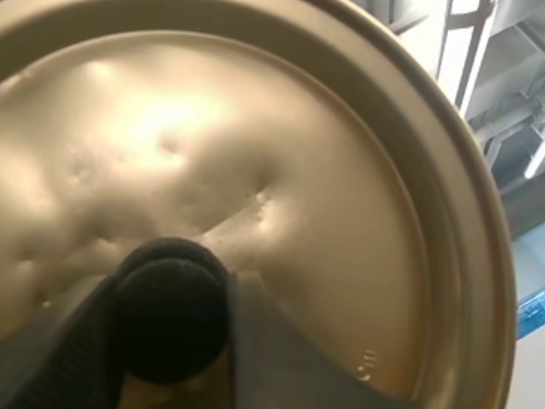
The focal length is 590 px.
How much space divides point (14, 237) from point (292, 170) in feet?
0.230

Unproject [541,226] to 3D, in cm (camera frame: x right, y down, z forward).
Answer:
(265.7, 21.7, 589.9)

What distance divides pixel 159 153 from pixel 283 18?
47 millimetres

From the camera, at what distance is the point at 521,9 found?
3.335 meters

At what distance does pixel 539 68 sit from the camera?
467.5cm

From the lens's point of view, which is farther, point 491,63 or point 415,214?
point 491,63

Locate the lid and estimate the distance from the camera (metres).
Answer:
(129, 128), 0.144 metres

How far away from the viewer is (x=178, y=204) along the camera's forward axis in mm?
143

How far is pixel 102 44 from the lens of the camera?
0.479 feet

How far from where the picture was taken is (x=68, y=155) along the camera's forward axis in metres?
0.141

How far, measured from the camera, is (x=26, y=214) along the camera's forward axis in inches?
5.44

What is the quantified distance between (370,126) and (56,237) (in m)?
0.084

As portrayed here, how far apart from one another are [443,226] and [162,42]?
0.086 meters

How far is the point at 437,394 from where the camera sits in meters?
0.146

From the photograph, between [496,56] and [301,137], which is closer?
[301,137]

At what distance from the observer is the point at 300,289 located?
0.146m

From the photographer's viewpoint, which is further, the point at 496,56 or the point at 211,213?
the point at 496,56

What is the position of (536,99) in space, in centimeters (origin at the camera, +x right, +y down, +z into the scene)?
(228.9, -91.4, 509.7)
